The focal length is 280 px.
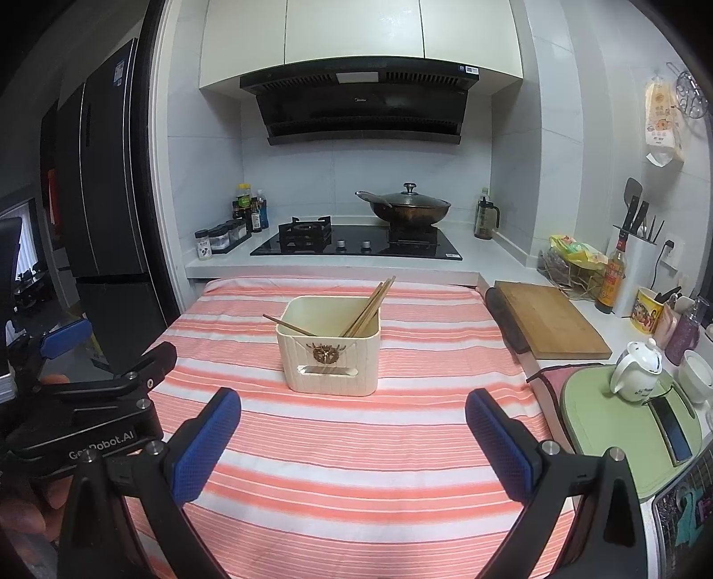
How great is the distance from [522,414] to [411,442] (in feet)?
0.645

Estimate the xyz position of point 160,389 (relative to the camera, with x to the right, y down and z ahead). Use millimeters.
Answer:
(-385, 165, 436)

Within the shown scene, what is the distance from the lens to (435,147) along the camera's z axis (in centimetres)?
109.1

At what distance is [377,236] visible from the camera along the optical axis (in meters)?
1.103

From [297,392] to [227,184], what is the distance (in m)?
1.088

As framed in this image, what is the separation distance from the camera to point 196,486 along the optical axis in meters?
0.067

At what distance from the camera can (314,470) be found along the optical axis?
32.6 centimetres

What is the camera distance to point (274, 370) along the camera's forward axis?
1.651 feet

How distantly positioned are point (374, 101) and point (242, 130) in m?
0.705

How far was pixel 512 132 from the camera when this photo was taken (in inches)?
31.44

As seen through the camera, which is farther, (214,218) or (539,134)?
(214,218)

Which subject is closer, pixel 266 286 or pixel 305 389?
pixel 305 389

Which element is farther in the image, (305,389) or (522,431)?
(305,389)

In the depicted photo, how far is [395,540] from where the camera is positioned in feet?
0.768

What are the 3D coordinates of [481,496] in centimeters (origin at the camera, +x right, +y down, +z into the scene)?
(17.2, 25.1, 27.0)

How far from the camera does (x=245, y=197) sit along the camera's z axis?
1.167 meters

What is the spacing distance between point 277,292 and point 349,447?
0.536 meters

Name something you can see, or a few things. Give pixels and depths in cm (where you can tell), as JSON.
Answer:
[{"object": "wooden cutting board", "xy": [551, 319], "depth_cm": 49.1}, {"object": "cream utensil holder", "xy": [329, 344], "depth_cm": 39.7}, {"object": "stove", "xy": [356, 243], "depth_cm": 101.3}, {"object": "white teapot", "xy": [636, 371]}, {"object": "wok", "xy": [407, 207], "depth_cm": 87.4}, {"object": "green mat", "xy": [624, 432]}]
